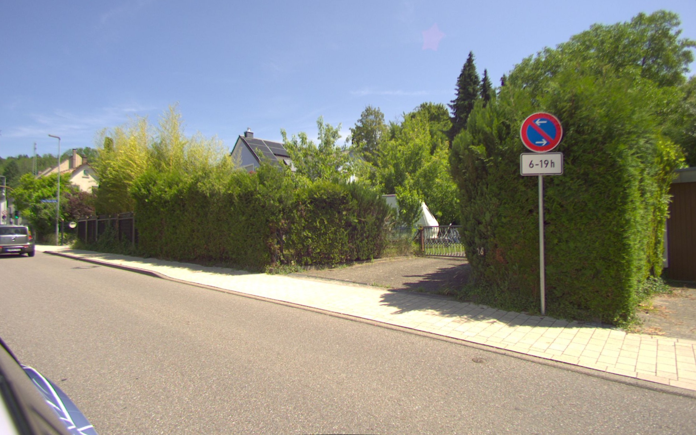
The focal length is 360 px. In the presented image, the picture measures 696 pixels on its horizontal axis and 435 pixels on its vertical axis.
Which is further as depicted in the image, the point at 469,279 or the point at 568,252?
the point at 469,279

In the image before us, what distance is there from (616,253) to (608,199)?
72 centimetres

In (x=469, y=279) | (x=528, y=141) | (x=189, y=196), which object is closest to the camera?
(x=528, y=141)

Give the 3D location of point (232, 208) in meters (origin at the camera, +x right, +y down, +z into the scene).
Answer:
(-3.32, -0.22, 10.96)

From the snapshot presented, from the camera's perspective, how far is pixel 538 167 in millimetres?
5392

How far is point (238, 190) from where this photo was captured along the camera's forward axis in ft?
35.4

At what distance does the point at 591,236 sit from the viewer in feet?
16.7

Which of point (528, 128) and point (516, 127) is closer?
point (528, 128)

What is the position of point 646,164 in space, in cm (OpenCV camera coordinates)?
(424, -71, 504)

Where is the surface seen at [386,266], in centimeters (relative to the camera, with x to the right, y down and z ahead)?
(131, 145, 1069)

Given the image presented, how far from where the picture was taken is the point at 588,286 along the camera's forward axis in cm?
511

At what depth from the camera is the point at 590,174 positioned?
5258 mm

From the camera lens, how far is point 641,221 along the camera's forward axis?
4834mm

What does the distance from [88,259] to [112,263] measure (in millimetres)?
2905

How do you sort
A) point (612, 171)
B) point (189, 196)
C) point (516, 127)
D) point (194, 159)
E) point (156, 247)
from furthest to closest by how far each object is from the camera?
point (194, 159) → point (156, 247) → point (189, 196) → point (516, 127) → point (612, 171)

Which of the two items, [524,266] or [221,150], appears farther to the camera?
[221,150]

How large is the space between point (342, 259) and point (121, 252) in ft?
41.6

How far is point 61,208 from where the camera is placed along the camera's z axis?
2900 cm

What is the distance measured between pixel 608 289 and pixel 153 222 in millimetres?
14969

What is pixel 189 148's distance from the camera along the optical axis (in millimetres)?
17555

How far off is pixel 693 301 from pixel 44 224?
124 ft

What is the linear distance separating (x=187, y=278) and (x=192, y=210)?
11.2ft

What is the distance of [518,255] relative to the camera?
5710 mm
